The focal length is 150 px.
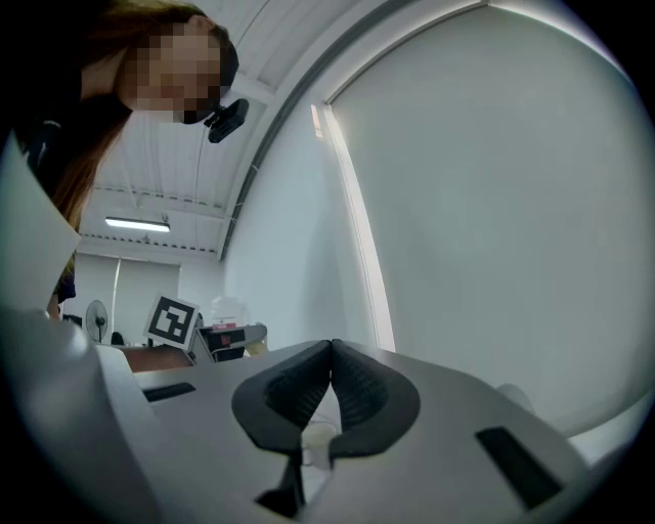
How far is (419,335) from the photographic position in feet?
1.233

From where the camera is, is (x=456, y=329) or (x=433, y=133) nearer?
(x=456, y=329)

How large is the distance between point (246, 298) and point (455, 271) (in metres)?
1.439

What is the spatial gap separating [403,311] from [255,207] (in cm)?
152.5

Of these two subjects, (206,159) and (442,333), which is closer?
(442,333)

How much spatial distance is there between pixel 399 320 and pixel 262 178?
65.05 inches

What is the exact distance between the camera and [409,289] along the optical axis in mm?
419

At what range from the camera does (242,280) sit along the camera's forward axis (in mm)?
1481

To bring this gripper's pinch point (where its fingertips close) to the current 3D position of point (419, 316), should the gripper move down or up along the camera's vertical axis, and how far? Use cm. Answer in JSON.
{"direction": "down", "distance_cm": 9.9}

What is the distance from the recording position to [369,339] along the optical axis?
0.394 m

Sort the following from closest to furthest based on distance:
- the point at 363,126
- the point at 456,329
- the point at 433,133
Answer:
the point at 456,329 → the point at 433,133 → the point at 363,126

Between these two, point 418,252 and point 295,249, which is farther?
point 295,249

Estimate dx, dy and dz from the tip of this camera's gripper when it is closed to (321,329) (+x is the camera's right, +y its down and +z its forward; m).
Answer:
(-0.015, 0.147, 0.338)

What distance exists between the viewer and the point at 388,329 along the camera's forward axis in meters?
0.439

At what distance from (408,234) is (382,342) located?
0.333 m

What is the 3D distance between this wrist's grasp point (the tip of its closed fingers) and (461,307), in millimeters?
393

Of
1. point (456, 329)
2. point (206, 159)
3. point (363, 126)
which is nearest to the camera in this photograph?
point (456, 329)

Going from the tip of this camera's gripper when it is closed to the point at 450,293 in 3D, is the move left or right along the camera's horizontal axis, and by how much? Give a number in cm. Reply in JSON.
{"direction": "right", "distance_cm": 31.7}

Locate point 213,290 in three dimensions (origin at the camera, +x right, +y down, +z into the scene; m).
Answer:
(-3.213, 0.768, 3.688)

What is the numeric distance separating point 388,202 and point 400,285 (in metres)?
0.289

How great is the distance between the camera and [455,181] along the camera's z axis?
1.101 feet

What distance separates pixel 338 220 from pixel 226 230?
3.143 metres

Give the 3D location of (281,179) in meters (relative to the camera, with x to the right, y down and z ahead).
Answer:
(-0.297, -0.524, 0.887)

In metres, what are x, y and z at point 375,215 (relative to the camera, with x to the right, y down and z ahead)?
(0.170, -0.174, 0.545)

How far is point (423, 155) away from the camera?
16.20 inches

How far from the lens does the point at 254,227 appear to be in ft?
4.214

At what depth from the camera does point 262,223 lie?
42.59 inches
